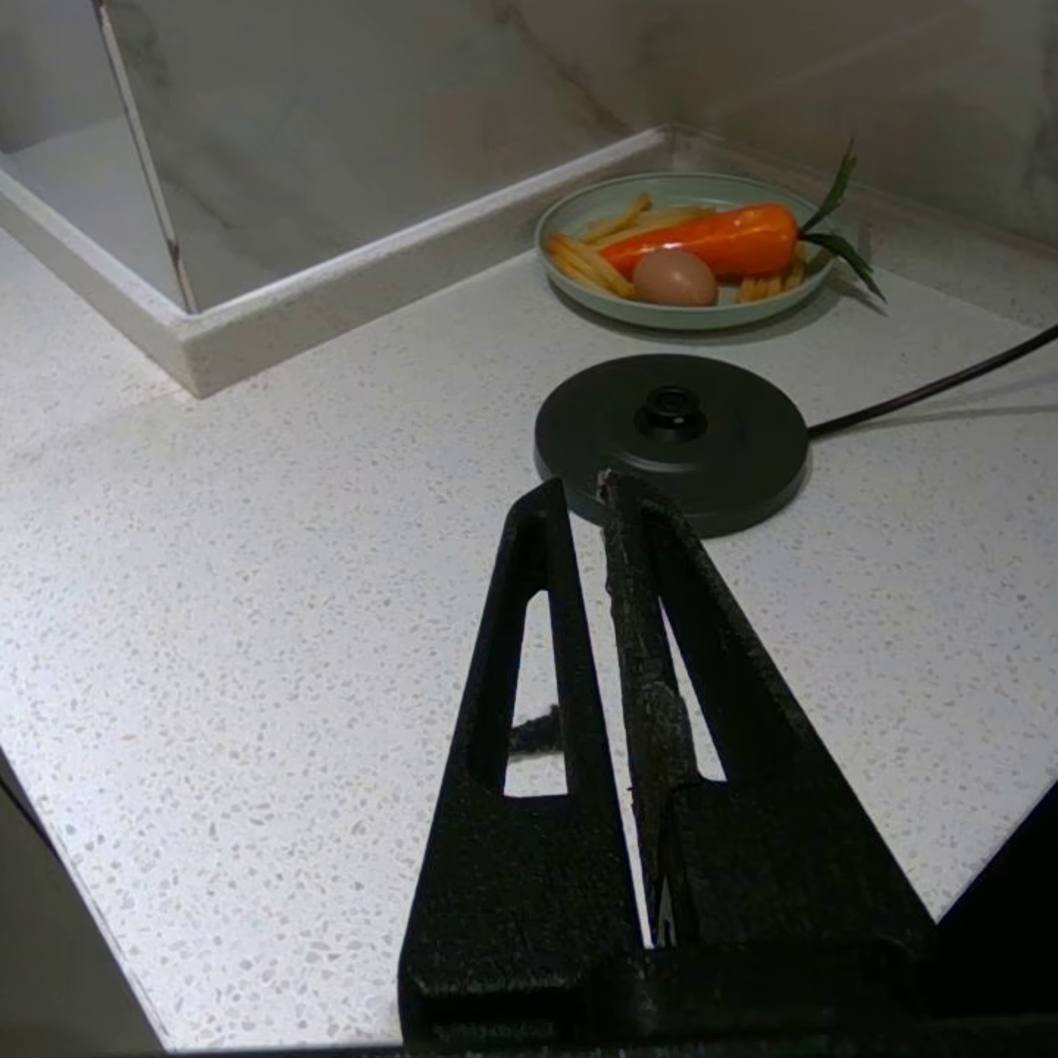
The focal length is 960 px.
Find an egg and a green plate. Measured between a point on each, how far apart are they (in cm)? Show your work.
Egg: at (676, 281), depth ≈ 56.2 cm
Green plate: at (676, 188), depth ≈ 65.6 cm
Gap across the image ≈ 9.1 cm
Depth gap = 65.6 - 56.2 = 9.4 cm
Straight-line distance = sqrt(gap across the image^2 + depth gap^2) = sqrt(9.1^2 + 9.4^2) = 13.1 cm
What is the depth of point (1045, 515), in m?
0.448
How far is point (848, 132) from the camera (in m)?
0.611
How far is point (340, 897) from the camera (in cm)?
33.2
